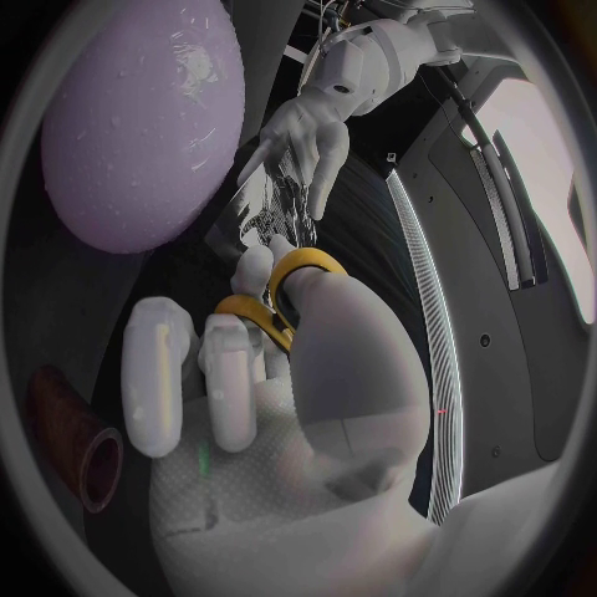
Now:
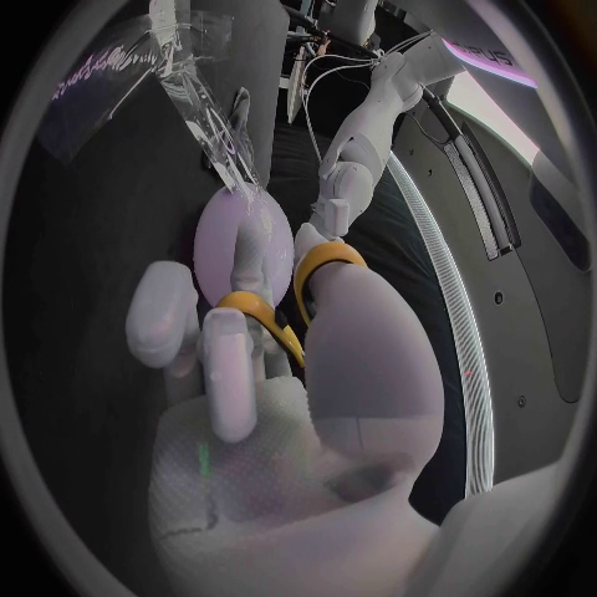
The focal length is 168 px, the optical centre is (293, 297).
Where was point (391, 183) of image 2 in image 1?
[387, 199]
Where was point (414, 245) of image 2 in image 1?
[403, 265]
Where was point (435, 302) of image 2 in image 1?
[417, 330]
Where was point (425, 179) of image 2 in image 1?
[424, 204]
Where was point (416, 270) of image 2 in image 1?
[402, 291]
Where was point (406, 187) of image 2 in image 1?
[402, 207]
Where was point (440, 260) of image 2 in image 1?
[428, 288]
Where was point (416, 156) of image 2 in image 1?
[418, 179]
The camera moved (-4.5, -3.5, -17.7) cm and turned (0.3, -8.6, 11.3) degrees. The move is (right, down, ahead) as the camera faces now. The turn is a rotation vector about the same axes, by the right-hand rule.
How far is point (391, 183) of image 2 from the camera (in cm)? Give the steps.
Same point in image 1: (387, 199)
Lens distortion: too large to triangulate
Estimated depth ≈ 186.1 cm
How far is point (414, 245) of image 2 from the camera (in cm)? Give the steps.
Same point in image 1: (403, 265)
Lens distortion: too large to triangulate
Estimated depth ≈ 138.6 cm
